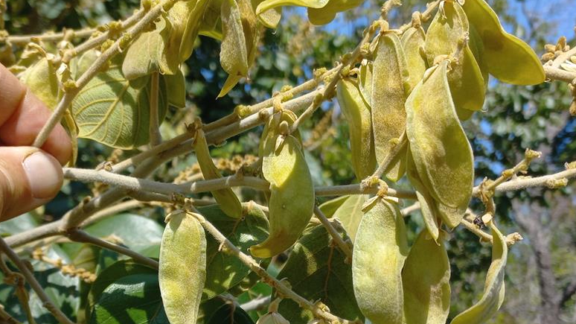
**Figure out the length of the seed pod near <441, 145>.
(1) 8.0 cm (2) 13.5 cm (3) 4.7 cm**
3

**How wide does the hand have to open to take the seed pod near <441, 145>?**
1.8 cm

